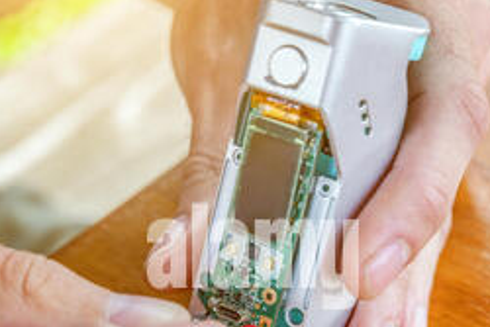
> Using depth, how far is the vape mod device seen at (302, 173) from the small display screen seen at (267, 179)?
0.8 cm.
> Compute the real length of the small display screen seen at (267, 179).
2.1 cm.
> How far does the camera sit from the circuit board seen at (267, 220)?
28.5 cm.
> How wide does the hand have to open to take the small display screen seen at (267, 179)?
1.1 cm.
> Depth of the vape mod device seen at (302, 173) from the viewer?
28.1 cm.
